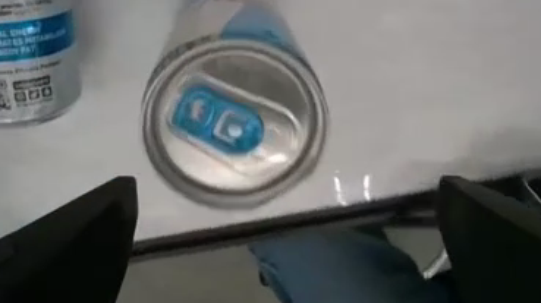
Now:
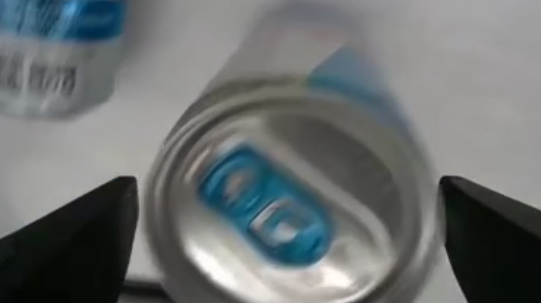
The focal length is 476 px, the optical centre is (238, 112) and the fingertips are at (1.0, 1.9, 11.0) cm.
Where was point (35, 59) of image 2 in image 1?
[15, 79]
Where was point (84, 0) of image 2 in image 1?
[39, 21]
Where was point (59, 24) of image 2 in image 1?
[25, 46]
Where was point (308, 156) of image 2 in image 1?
[235, 80]
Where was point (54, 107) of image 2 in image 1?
[40, 112]
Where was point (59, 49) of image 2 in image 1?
[30, 65]
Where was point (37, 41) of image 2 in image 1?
[12, 64]
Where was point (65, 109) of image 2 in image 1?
[49, 111]
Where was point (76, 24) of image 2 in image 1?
[39, 41]
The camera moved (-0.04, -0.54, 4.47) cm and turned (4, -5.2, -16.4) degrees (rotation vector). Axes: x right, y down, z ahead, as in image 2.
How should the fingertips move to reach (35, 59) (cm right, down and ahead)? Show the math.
Same point in image 1: (15, 79)
Lens distortion: small
Corrected for the turn = (15, 79) rotated by (-4, 5.2, 16.4) degrees = (79, 59)
Shift in x = 79 − 35 = 44 px
Pixels from centre = 79 − 238 = -159 px
Depth = (focal length × move right − pixels from centre × move ahead) ÷ shift = (476 × (-0.04) − (-159) × 4.47) ÷ 44 = (-19.04 − (-710.73)) ÷ 44 = 691.69 ÷ 44 = 15.7 cm
Right of the camera = (x − centre x) × depth ÷ focal length = (35 − 238) × 15.7 ÷ 476 = -6.7 cm
Down from the camera = (y − centre y) × depth ÷ focal length = (59 − 112) × 15.7 ÷ 476 = -1.7 cm
From the fingertips = (right, down, depth) − fingertips = (-6.7, -1.7, 15.7) − (1.0, 1.9, 11.0) = (-7.7, -3.6, 4.7) cm
Between the fingers? no
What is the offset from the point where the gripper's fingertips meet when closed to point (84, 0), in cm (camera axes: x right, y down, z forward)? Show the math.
Same point in image 1: (39, 21)
Lens distortion: small
Corrected for the turn = (39, 21) rotated by (-4, 5.2, 16.4) degrees = (117, 13)
Shift in x = 117 − 84 = 33 px
Pixels from centre = 117 − 238 = -121 px
Depth = (focal length × move right − pixels from centre × move ahead) ÷ shift = (476 × (-0.04) − (-121) × 4.47) ÷ 33 = (-19.04 − (-540.87)) ÷ 33 = 521.83 ÷ 33 = 15.8 cm
Right of the camera = (x − centre x) × depth ÷ focal length = (84 − 238) × 15.8 ÷ 476 = -5.1 cm
Down from the camera = (y − centre y) × depth ÷ focal length = (0 − 112) × 15.8 ÷ 476 = -3.7 cm
From the fingertips = (right, down, depth) − fingertips = (-5.1, -3.7, 15.8) − (1.0, 1.9, 11.0) = (-6.1, -5.6, 4.8) cm
Between the fingers? no
